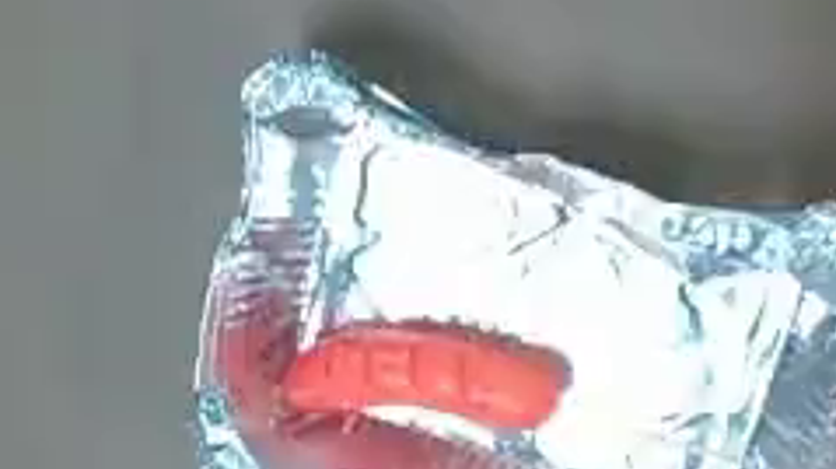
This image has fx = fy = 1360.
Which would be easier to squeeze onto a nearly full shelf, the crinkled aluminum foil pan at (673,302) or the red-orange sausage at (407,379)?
the red-orange sausage
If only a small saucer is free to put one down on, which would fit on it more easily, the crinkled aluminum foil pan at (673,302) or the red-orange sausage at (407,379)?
the red-orange sausage
